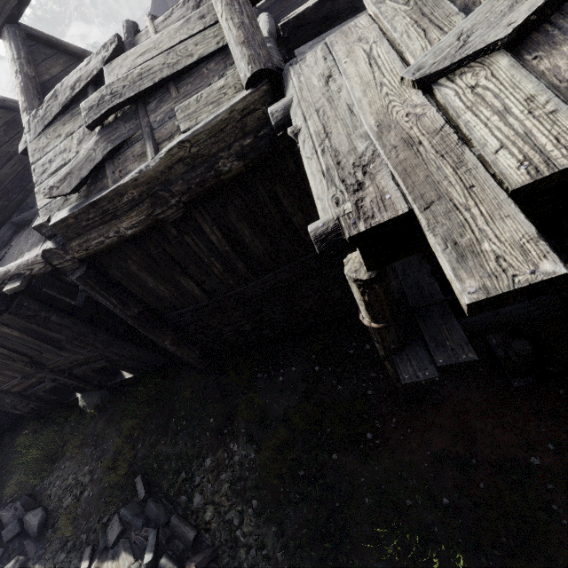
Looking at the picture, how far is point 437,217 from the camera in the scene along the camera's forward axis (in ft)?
6.04

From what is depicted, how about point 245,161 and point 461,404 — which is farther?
point 461,404

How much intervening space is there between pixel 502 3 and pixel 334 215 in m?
2.03

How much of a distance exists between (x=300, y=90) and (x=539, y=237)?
2.69 metres

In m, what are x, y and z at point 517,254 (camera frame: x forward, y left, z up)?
(1.57, -1.29, 0.16)

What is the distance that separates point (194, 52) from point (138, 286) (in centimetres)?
429

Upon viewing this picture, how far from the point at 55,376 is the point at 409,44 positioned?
1124 cm

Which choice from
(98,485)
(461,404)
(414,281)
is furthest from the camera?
(98,485)

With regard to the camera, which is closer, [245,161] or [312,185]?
[312,185]

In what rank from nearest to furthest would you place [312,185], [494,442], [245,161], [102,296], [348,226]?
[348,226] < [312,185] < [245,161] < [494,442] < [102,296]

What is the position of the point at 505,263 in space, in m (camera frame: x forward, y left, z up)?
(1.58, -1.23, 0.12)

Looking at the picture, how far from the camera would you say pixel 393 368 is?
443 centimetres

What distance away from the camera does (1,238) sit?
6809mm

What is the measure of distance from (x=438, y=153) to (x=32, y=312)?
329 inches

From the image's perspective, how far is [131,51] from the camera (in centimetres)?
444

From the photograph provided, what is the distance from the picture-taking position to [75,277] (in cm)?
538

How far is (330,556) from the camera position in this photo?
4.73m

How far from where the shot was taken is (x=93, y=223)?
4797 millimetres

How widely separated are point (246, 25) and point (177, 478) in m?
8.63

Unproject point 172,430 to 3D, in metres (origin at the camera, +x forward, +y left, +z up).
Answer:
(7.64, 3.00, -3.95)

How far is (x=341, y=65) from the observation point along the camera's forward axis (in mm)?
2910

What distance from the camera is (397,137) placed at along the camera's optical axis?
2.23m
